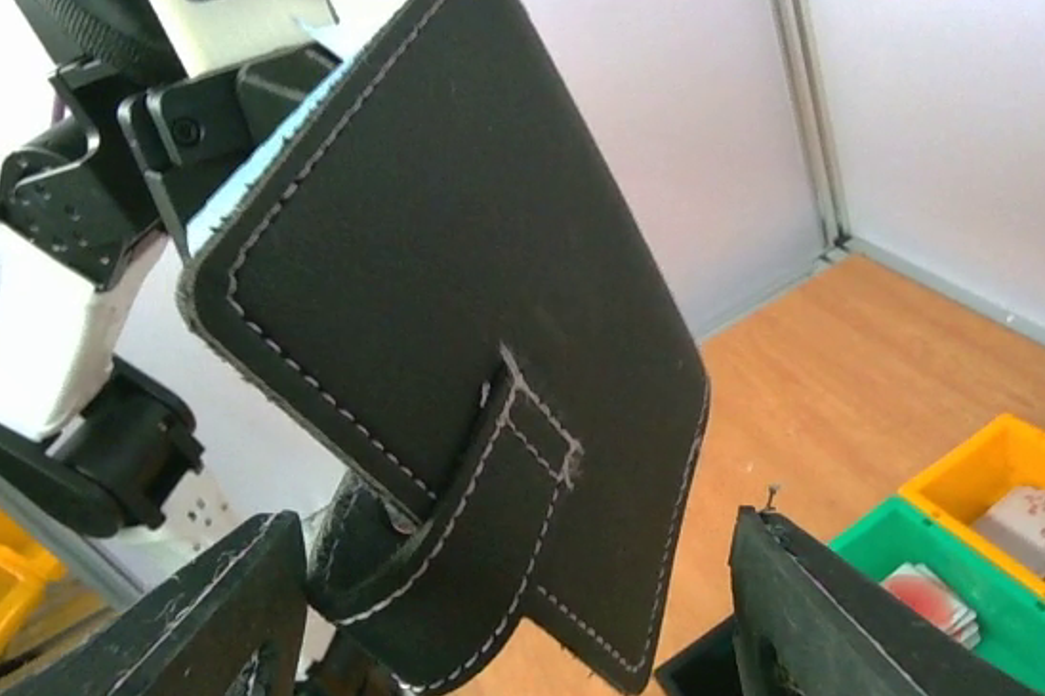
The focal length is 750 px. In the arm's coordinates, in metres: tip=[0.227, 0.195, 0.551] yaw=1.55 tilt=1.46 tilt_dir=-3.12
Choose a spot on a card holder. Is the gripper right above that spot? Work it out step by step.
Card holder: at (431, 281)
Where the gripper would land: (518, 551)
Error right in the image ≈ 0.002 m
Error up in the image ≈ 0.011 m
Image right, in the arm's axes = (cos(yaw), sin(yaw)) = (cos(1.55), sin(1.55)) = (0.021, 1.000)
Image up, in the arm's axes = (-sin(yaw), cos(yaw)) = (-1.000, 0.021)
Move = error right × image right + error up × image up = 0.002 × (0.021, 1.000) + 0.011 × (-1.000, 0.021) = (-0.011, 0.002) m
Goal = tip + move = (0.227, 0.195) + (-0.011, 0.002) = (0.216, 0.197) m
Distance to move = √((-0.011)² + 0.002²) = 0.011 m
Lined up (within 0.02 m)? 0.011 < 0.02, so yes
